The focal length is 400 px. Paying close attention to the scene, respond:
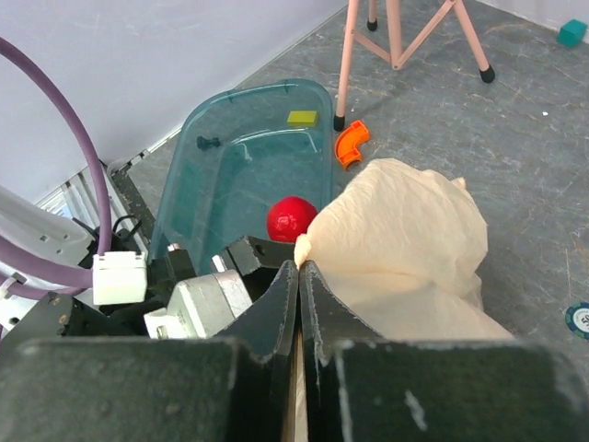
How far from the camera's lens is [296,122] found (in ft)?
2.24

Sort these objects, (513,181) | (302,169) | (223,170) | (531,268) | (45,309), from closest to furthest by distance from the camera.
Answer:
(45,309)
(531,268)
(513,181)
(302,169)
(223,170)

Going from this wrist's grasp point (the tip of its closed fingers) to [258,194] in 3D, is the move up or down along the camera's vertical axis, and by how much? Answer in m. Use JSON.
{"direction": "up", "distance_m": 0.060}

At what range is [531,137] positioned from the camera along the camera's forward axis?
0.55 metres

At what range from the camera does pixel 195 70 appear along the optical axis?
0.81 meters

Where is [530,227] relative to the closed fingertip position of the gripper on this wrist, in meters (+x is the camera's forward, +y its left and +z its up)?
(0.339, -0.294, 0.009)

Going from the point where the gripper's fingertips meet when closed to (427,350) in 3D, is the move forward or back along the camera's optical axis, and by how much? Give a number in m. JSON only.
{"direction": "back", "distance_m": 0.116}

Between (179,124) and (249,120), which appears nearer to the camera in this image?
(249,120)

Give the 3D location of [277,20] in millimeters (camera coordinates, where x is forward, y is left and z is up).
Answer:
(847, 36, 427)

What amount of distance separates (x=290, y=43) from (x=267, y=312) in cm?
82.0

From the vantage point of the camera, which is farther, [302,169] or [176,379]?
[302,169]

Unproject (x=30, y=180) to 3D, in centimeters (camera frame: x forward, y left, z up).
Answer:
(76.1, 50.0, 7.6)

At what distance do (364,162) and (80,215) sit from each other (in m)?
0.52

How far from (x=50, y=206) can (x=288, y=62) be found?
1.784ft

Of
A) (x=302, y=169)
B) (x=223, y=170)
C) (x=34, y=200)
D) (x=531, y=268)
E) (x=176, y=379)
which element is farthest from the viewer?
(x=34, y=200)

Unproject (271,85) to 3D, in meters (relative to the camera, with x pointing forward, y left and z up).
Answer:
(0.638, 0.036, 0.218)

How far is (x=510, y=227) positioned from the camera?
1.625 feet

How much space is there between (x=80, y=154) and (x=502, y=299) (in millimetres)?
771

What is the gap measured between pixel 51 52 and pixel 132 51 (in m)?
0.13

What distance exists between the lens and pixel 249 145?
27.70 inches

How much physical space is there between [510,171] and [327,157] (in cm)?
26.5

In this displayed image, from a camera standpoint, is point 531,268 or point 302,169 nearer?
point 531,268

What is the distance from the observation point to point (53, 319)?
20.5cm

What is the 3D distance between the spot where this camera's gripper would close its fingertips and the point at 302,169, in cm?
50.2

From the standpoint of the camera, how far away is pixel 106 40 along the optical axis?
0.68 metres

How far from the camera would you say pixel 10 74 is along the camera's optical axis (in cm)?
63.5

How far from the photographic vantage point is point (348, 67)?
58.2 centimetres
